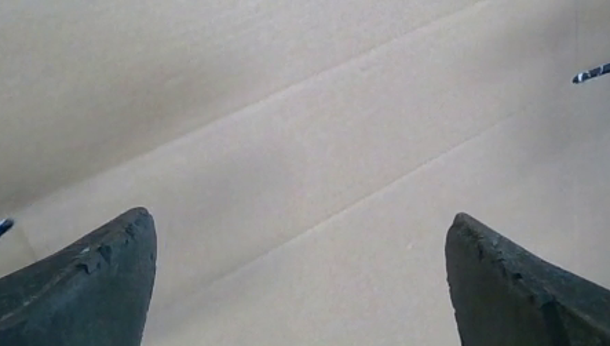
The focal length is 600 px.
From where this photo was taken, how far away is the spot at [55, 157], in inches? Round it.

7

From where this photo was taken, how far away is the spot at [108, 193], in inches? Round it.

8

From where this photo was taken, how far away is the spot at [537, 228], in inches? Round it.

13

